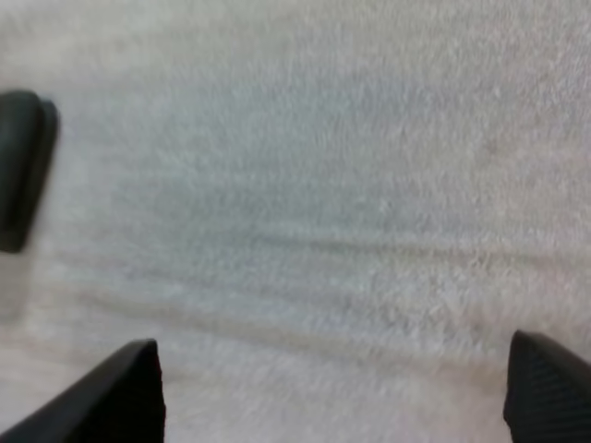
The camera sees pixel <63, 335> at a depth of 47.6 centimetres.
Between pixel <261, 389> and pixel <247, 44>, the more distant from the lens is pixel <247, 44>.
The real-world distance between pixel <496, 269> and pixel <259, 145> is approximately 20.2 centimetres.
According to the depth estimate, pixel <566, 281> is 31.5 centimetres from the camera.
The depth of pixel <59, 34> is 60.5 centimetres.
